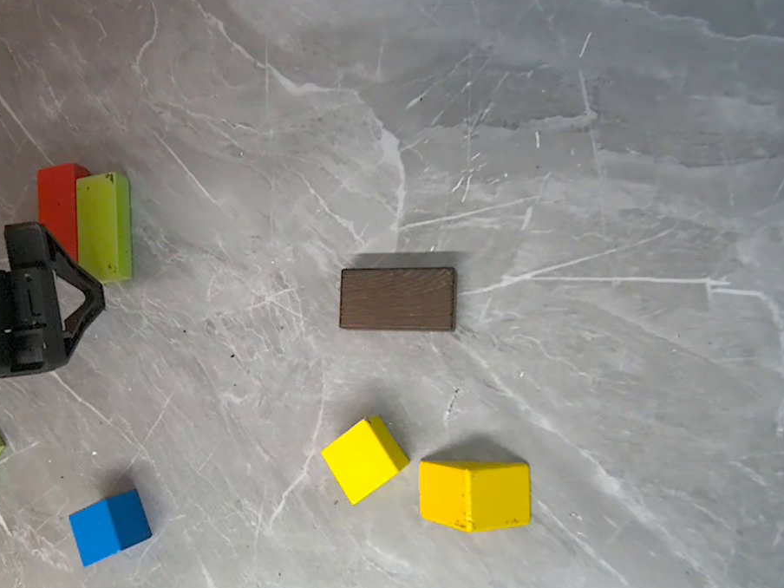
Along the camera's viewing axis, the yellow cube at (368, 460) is 28.9 cm out.
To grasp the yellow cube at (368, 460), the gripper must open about 3.4 cm.
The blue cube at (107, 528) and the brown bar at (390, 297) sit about 20.3 cm from each other.
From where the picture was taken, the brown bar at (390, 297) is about 30.3 cm away.
